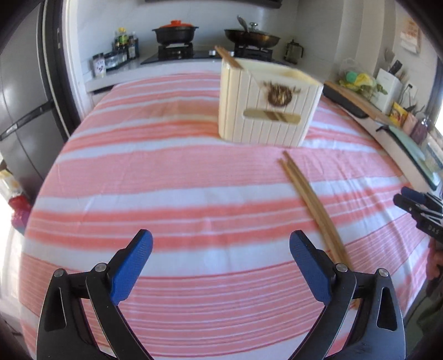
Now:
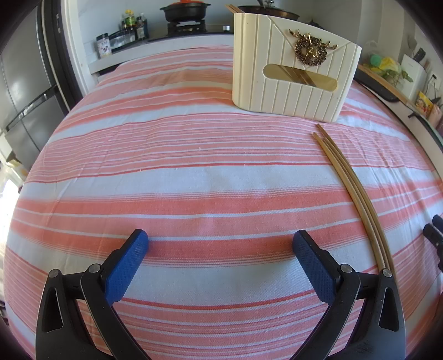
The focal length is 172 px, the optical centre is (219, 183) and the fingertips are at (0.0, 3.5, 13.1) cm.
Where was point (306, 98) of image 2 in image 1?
[275, 131]
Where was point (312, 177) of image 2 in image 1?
[277, 191]
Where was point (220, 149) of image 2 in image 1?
[212, 174]
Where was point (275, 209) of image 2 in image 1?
[250, 213]
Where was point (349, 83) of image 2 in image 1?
[310, 116]
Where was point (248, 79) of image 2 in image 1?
[231, 120]
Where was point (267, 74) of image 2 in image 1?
[245, 115]
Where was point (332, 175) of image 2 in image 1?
[292, 190]
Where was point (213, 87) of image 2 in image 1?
[203, 120]
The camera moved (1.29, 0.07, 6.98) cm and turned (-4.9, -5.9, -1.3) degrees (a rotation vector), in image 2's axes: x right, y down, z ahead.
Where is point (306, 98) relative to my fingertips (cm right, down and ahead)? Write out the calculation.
Match in image 1: (275, 131)
Lens distortion: too large to triangulate
Estimated depth ≈ 17.2 cm
Right of the camera ≈ 10.6 cm
Down from the camera ≈ -10.4 cm
From the fingertips = (right, down, depth) − fingertips = (10.6, -10.4, 17.2) − (0.0, 3.5, 13.1) = (10.6, -13.9, 4.1) cm
Would closing now pinch that exact spot? no
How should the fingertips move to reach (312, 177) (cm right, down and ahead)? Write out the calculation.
Match in image 1: (277, 191)
Lens distortion: too large to triangulate
Estimated depth ≈ 13.8 cm
Right of the camera ≈ 8.3 cm
Down from the camera ≈ -0.5 cm
From the fingertips = (right, down, depth) − fingertips = (8.3, -0.5, 13.8) − (0.0, 3.5, 13.1) = (8.3, -4.0, 0.7) cm
Would closing now pinch that exact spot? no
